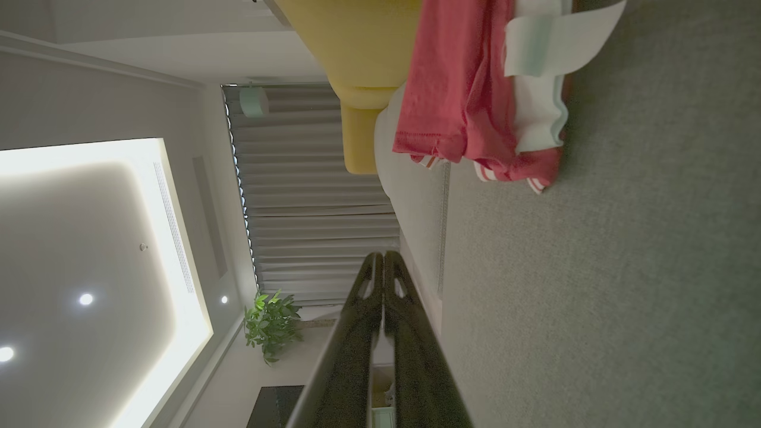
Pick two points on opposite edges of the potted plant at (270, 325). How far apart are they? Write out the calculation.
Physical span ≈ 74.9 cm
Edges: (247, 345), (295, 305)
Span in pixels = sqrt((295 - 247)^2 + (345 - 305)^2) = 62 px
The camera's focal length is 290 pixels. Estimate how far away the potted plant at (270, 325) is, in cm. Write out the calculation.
Distance = focal length * physical span / span in pixels = 290 * 74.9 / 62 = 350.3 cm
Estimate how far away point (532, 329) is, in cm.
18.8
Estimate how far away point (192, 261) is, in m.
3.038
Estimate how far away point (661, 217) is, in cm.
10.8
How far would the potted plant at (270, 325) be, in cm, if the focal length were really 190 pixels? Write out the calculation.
Distance = focal length * physical span / span in pixels = 190 * 74.9 / 62 = 229.5 cm
